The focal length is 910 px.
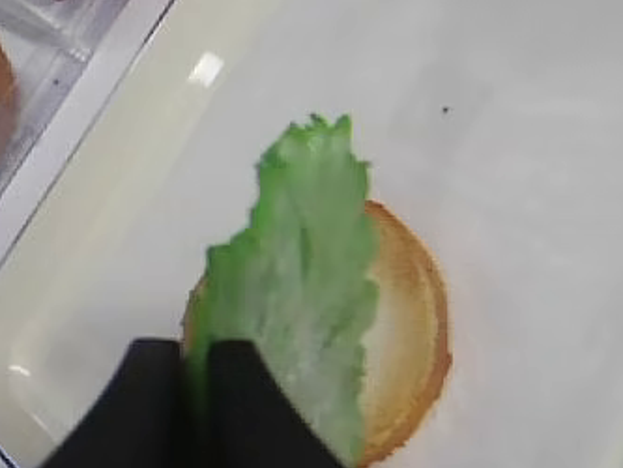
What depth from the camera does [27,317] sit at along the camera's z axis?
1.282 feet

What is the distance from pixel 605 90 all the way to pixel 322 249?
7.69 inches

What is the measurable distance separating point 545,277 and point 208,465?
21.2 centimetres

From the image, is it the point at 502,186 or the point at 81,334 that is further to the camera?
the point at 81,334

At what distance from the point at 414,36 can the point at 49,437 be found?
0.711ft

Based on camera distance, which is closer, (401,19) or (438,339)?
(438,339)

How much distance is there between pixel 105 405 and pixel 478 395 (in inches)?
8.76

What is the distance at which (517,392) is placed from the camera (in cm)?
29.9

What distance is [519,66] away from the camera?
33.3 centimetres

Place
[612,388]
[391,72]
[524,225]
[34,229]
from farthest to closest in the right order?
[34,229] > [391,72] > [524,225] > [612,388]

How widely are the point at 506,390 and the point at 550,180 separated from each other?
71mm

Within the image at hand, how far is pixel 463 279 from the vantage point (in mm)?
316

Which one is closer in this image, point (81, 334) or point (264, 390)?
point (264, 390)

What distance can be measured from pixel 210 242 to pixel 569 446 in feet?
0.497

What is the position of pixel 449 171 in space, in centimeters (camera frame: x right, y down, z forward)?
(4.8, -2.2, 33.0)

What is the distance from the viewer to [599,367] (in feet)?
0.956

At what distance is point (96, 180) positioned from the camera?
0.388 meters

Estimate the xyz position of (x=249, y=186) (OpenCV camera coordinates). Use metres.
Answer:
(-0.025, -0.019, 0.363)

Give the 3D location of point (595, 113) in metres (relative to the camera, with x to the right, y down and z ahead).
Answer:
(0.093, -0.040, 0.316)

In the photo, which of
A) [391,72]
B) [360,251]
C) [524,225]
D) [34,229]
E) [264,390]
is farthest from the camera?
[34,229]

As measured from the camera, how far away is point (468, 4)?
349 millimetres

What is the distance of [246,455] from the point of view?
8.8 centimetres

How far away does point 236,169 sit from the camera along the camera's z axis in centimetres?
36.9
